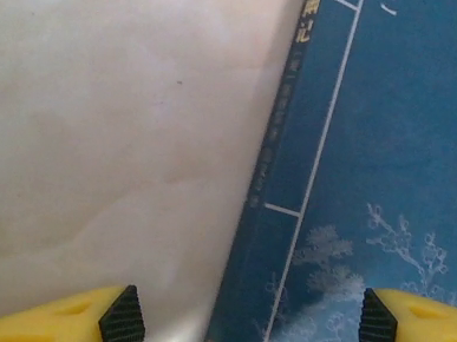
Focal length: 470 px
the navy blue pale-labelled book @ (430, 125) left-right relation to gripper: right
